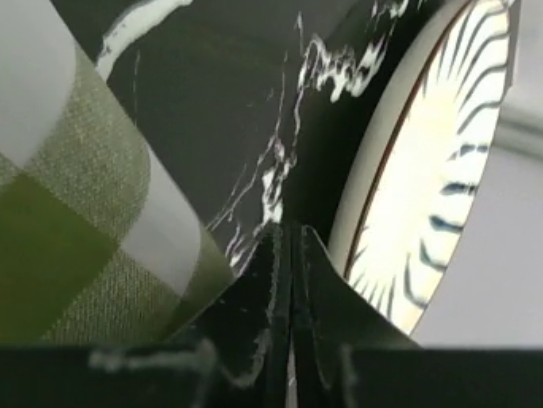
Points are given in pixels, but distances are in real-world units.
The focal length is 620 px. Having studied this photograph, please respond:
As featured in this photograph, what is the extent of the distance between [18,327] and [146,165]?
0.099ft

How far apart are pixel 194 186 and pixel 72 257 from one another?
0.072m

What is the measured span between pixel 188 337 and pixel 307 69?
0.394ft

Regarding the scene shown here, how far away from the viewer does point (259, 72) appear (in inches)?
6.53

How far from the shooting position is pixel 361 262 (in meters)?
0.278

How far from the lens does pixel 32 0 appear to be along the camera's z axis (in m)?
0.075

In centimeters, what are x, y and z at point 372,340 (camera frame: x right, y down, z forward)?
(1.3, 1.8, 8.3)

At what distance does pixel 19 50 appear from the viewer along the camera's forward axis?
72 mm

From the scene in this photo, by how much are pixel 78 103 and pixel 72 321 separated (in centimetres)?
3.4

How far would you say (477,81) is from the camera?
34.8cm

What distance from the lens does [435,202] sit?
0.367 m

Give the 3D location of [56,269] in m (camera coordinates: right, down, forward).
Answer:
(-0.030, 0.009, 0.088)

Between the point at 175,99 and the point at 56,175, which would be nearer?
the point at 56,175

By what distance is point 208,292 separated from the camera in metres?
0.128

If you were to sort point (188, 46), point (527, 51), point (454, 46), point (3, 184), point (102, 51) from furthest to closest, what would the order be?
point (527, 51), point (454, 46), point (188, 46), point (102, 51), point (3, 184)

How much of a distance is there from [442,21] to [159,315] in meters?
0.174

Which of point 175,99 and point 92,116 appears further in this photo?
point 175,99

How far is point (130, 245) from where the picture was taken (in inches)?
3.90

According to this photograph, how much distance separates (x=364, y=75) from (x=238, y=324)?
0.158 meters

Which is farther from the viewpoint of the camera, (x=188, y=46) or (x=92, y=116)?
(x=188, y=46)

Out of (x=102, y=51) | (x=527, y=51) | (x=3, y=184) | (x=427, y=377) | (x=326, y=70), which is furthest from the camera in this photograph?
(x=527, y=51)

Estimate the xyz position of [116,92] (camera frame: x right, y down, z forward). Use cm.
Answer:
(-3.1, -2.2, 12.4)

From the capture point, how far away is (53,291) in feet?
0.294
